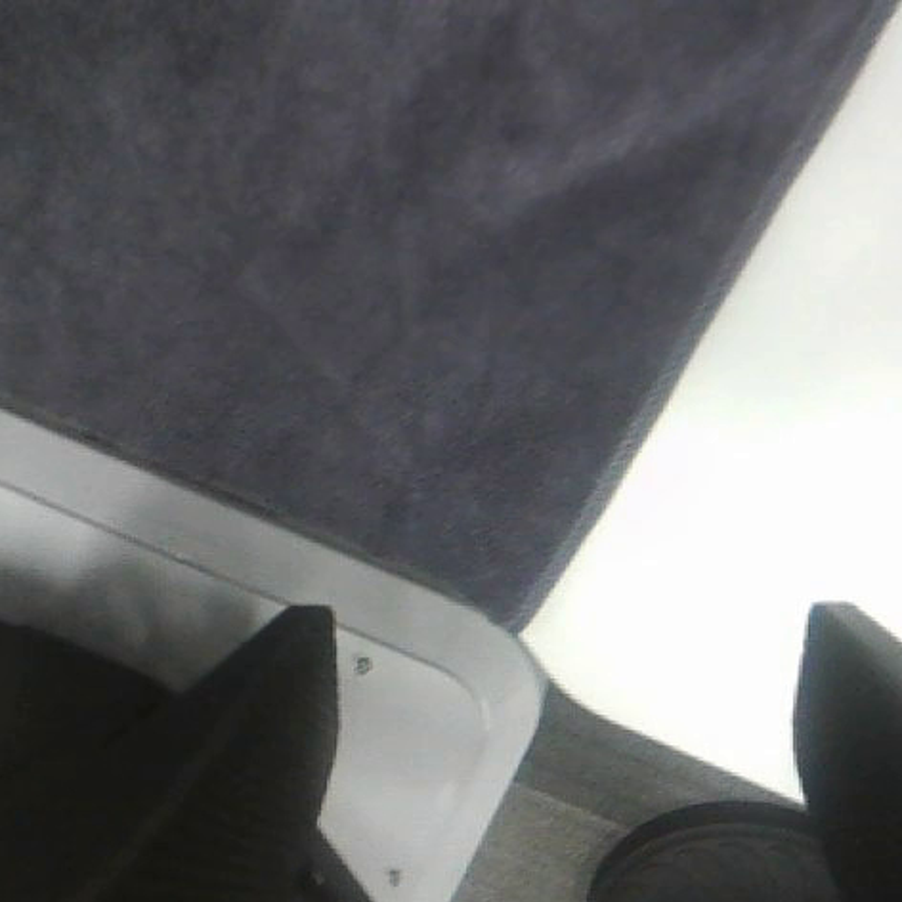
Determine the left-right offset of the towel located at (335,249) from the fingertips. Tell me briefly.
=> Best guess: 5.8 cm to the left.
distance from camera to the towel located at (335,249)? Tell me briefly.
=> The depth is 25.1 cm.
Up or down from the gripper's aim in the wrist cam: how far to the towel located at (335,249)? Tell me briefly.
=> Should be 2.6 cm up.
